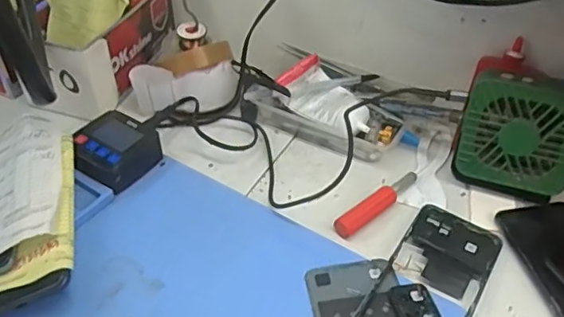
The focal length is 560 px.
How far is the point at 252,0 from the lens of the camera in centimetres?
67.0

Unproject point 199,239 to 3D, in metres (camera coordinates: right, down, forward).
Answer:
(-0.071, 0.070, 0.485)

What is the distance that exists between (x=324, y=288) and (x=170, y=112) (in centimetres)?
25.6

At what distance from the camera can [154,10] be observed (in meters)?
0.65

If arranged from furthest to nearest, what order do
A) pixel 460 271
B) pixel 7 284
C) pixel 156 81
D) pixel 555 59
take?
1. pixel 156 81
2. pixel 555 59
3. pixel 460 271
4. pixel 7 284

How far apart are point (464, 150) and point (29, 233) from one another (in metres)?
0.38

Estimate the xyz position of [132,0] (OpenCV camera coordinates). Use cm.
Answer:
(-16.1, -17.0, 60.7)

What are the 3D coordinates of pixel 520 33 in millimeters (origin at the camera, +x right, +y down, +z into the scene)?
(220, -115, 520)

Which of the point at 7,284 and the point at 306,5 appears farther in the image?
the point at 306,5

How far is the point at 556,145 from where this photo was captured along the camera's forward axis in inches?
19.13

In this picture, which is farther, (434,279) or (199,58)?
(199,58)

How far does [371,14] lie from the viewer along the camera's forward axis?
59.1 cm

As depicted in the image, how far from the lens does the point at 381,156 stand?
566 millimetres

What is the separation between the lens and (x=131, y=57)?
0.63m

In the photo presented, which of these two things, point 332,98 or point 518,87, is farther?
point 332,98

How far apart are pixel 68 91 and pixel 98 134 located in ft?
0.27

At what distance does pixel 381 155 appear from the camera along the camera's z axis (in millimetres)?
563

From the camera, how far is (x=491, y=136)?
19.94 inches

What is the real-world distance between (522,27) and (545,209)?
171 millimetres

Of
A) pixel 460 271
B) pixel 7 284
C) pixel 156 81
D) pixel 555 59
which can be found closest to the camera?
pixel 7 284

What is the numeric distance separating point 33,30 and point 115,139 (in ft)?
0.45

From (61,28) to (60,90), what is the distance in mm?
72

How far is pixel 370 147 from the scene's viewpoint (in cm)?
56.2
